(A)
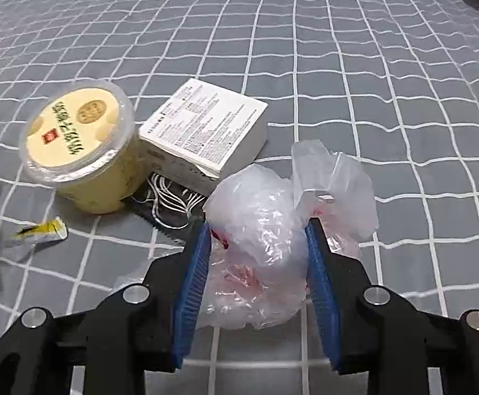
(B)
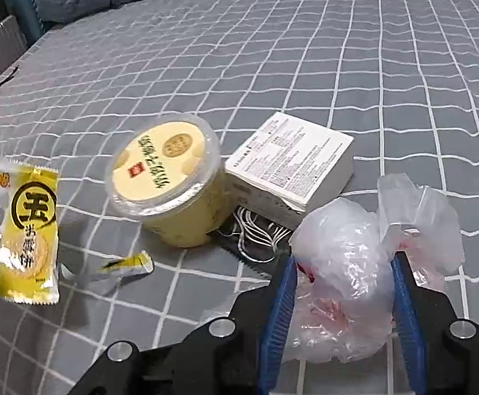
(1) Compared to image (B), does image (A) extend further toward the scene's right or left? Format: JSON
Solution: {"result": "right"}
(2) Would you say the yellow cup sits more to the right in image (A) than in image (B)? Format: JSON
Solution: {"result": "no"}
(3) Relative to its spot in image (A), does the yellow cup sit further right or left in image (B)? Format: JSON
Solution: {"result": "right"}
